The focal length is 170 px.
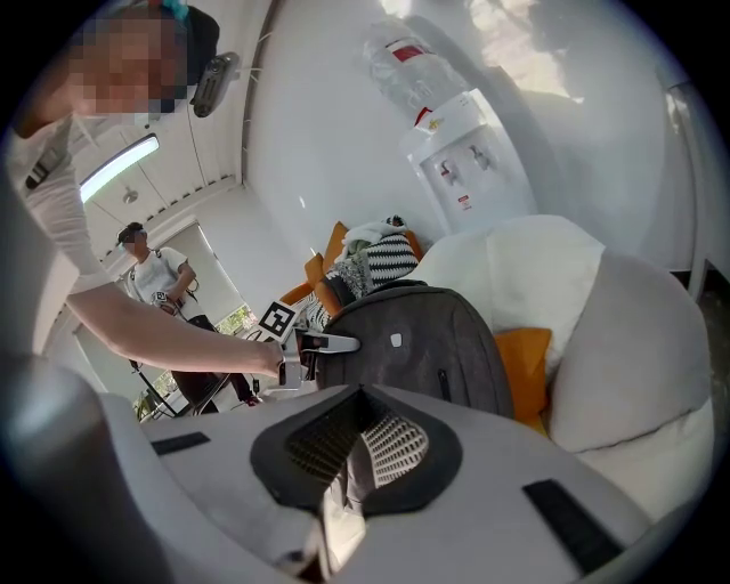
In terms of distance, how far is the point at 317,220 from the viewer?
158.1cm

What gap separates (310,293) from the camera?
2.006 metres

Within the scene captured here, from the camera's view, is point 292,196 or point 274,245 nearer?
point 292,196

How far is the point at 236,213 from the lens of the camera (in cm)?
224.2

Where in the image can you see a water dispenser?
(468, 154)

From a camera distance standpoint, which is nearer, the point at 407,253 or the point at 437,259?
the point at 437,259

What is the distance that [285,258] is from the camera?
260.7 centimetres

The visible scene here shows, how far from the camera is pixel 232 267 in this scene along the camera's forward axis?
2260 mm

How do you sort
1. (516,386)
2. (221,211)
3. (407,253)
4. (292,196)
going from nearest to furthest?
(516,386) < (407,253) < (292,196) < (221,211)

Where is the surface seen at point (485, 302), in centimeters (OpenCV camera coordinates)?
(25.5, 0.6, 32.5)

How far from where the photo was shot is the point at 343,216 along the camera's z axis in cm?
129.7

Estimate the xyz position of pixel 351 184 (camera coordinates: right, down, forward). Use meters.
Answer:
(-0.092, -0.786, 1.042)

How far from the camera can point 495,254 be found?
0.308 metres

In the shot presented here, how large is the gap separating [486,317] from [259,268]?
9.532 ft

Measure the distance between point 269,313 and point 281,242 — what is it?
2.755 meters

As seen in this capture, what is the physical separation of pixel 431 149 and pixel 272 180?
7.085ft

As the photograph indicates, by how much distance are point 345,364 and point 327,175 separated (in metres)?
1.363

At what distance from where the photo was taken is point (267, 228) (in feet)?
8.100
